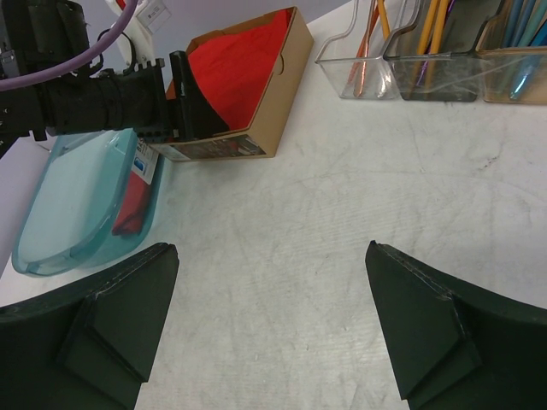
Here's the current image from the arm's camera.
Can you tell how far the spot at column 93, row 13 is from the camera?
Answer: It's 54.6 centimetres away.
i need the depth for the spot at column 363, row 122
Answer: Depth: 38.3 centimetres.
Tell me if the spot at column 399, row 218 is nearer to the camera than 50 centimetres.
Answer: Yes.
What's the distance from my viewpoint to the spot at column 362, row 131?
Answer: 37.8 centimetres from the camera.
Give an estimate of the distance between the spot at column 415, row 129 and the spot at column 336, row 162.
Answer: approx 8.8 centimetres
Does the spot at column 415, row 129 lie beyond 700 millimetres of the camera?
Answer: No.
